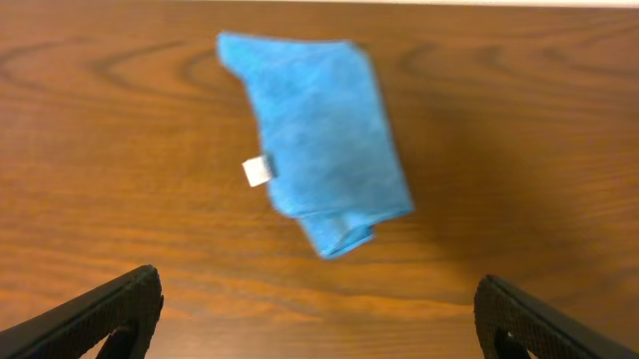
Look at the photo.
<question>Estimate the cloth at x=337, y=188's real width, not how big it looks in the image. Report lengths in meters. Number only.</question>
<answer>0.129</answer>
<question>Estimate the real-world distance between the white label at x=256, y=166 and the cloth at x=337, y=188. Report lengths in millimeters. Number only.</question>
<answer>81</answer>
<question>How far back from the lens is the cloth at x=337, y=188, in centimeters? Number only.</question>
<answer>30.0</answer>
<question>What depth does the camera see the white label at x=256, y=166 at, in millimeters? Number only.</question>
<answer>311</answer>
